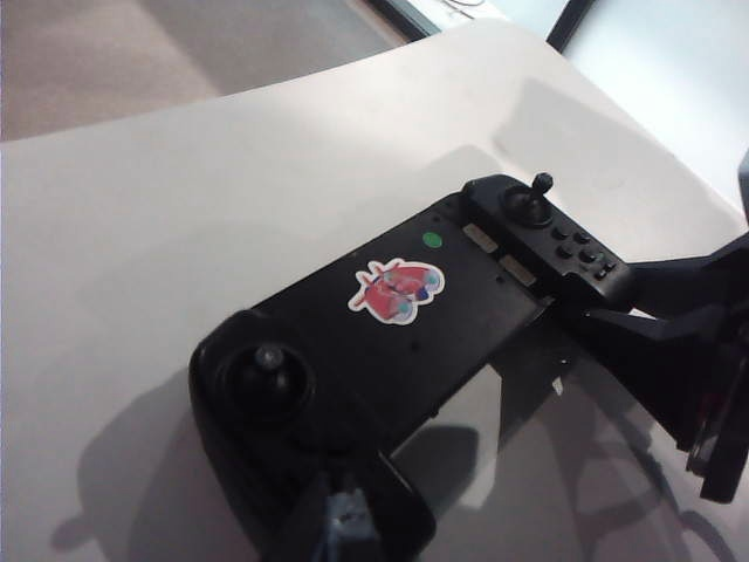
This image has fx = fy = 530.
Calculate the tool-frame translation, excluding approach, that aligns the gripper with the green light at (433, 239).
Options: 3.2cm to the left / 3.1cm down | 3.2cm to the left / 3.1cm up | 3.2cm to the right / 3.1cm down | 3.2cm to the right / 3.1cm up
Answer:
3.2cm to the right / 3.1cm down
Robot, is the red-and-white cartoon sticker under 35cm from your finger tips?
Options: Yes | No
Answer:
Yes
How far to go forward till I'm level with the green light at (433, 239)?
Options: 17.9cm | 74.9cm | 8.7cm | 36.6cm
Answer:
17.9cm
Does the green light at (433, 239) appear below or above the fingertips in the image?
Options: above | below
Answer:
above
